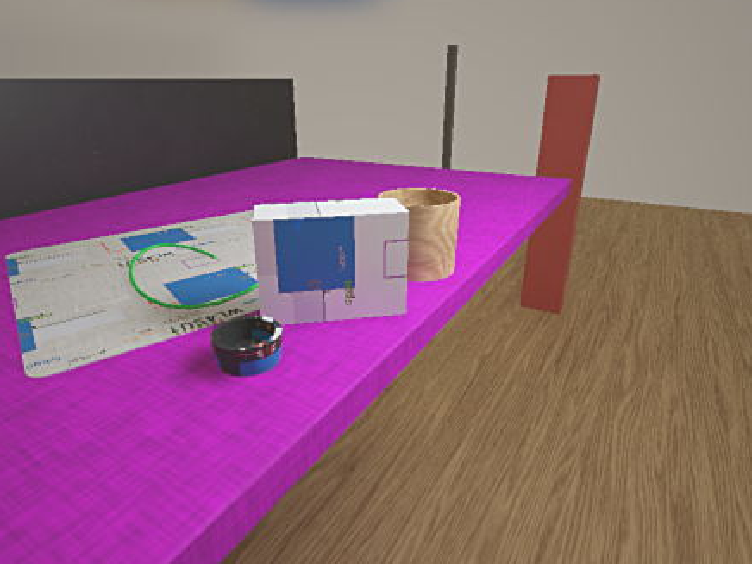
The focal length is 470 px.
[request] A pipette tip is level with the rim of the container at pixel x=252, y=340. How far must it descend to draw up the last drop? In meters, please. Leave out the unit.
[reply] 0.016
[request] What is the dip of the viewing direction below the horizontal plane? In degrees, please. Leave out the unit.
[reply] 23
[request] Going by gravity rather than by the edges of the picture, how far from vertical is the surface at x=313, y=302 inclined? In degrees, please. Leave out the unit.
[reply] 0
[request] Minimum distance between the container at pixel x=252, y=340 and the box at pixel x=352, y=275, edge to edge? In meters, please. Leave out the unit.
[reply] 0.019
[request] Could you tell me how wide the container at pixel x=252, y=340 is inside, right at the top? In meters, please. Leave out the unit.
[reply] 0.039
